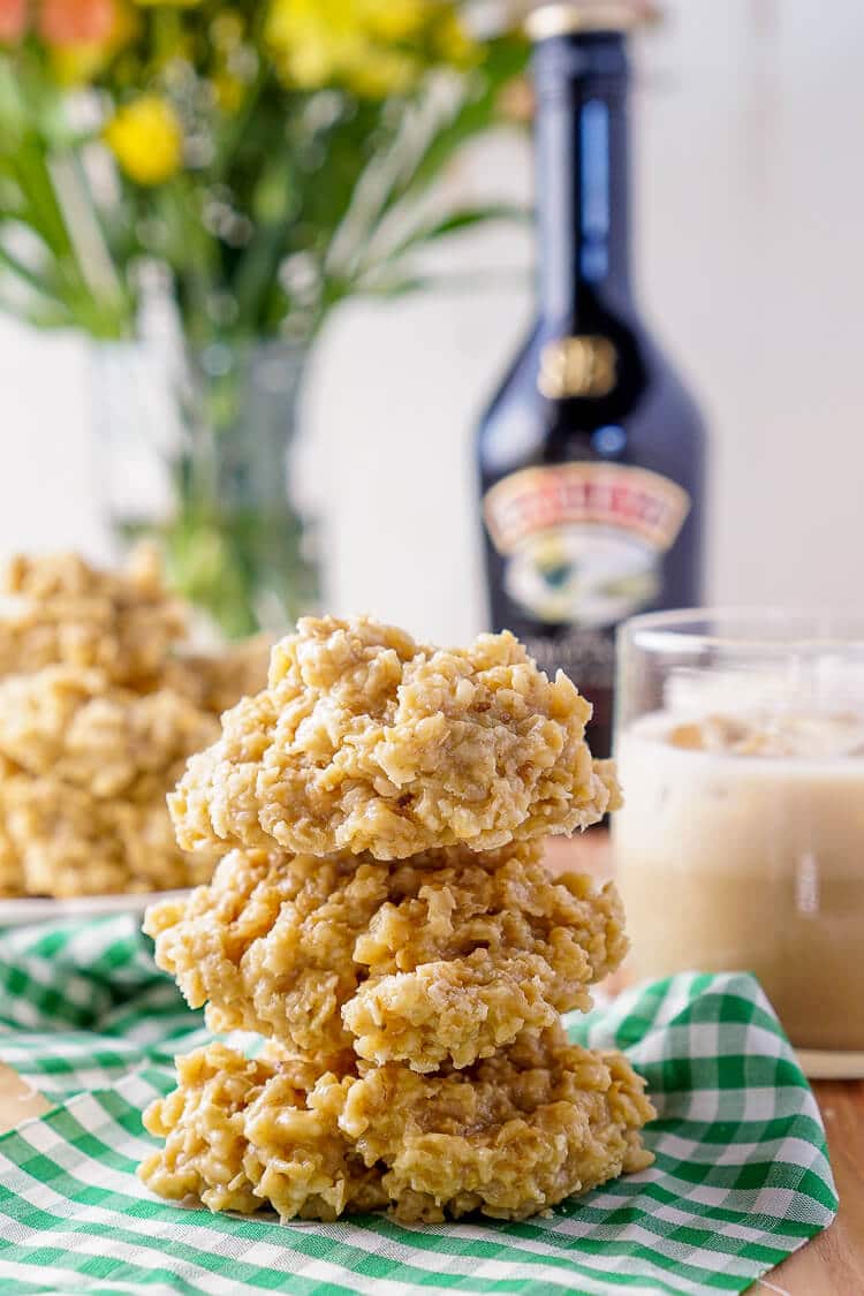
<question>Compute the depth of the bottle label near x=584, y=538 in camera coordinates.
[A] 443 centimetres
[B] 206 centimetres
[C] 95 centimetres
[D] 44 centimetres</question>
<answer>[C] 95 centimetres</answer>
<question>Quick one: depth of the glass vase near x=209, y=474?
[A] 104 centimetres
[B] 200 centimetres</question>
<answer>[A] 104 centimetres</answer>
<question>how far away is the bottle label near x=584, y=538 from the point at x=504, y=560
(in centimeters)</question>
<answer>3 centimetres</answer>
